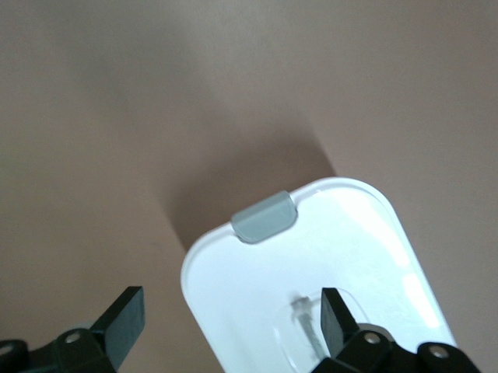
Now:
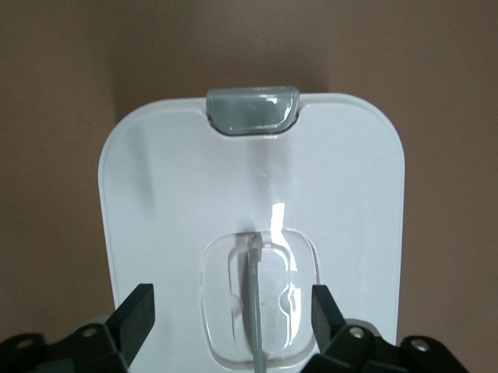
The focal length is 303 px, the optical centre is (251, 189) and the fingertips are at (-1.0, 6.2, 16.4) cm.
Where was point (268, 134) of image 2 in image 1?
[282, 231]
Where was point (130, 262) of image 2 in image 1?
[230, 351]
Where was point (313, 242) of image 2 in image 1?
[347, 289]
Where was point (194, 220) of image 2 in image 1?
[257, 305]
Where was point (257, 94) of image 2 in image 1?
[263, 209]
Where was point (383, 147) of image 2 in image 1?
[370, 206]
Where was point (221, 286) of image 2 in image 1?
[295, 342]
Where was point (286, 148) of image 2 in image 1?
[299, 235]
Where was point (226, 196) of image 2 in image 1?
[272, 282]
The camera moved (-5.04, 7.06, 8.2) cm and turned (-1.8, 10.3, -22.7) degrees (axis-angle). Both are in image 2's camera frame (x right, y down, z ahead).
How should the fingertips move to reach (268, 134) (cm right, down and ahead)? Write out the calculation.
Same point in image 1: (282, 231)
Lens distortion: small
Without the rotation = (282, 231) rotated by (1.8, -10.3, 22.7) degrees = (212, 220)
Disparity in y = 220 − 134 = 86 px
Pixels from centre = 220 − 189 = 31 px
Depth = (focal length × move down − pixels from centre × move ahead) ÷ disparity = (303 × 7.06 − 31 × 8.2) ÷ 86 = (2139.18 − 254.2) ÷ 86 = 1884.98 ÷ 86 = 21.9 cm
Right of the camera = (x − centre x) × depth ÷ focal length = (268 − 251) × 21.9 ÷ 303 = 1.2 cm
Down from the camera = (y − centre y) × depth ÷ focal length = (134 − 189) × 21.9 ÷ 303 = -4.0 cm
Offset = (right, down, depth) − fingertips = (1.2, -4.0, 21.9) − (-1.0, 6.2, 16.4) = (2.2, -10.2, 5.5) cm
Between the fingers? no
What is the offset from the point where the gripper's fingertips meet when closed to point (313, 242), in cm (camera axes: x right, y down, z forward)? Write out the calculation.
Same point in image 1: (347, 289)
Lens distortion: small
Without the rotation = (347, 289) rotated by (1.8, -10.3, 22.7) degrees = (249, 294)
Disparity in x = 249 − 313 = -64 px
Pixels from centre = 249 − 251 = -2 px
Depth = (focal length × move right − pixels from centre × move ahead) ÷ disparity = (303 × (-5.04) − (-2) × 8.2) ÷ (-64) = (-1527.12 − (-16.4)) ÷ (-64) = -1510.72 ÷ (-64) = 23.6 cm
Right of the camera = (x − centre x) × depth ÷ focal length = (313 − 251) × 23.6 ÷ 303 = 4.8 cm
Down from the camera = (y − centre y) × depth ÷ focal length = (242 − 189) × 23.6 ÷ 303 = 4.1 cm
Offset = (right, down, depth) − fingertips = (4.8, 4.1, 23.6) − (-1.0, 6.2, 16.4) = (5.8, -2.1, 7.2) cm
Between the fingers? no
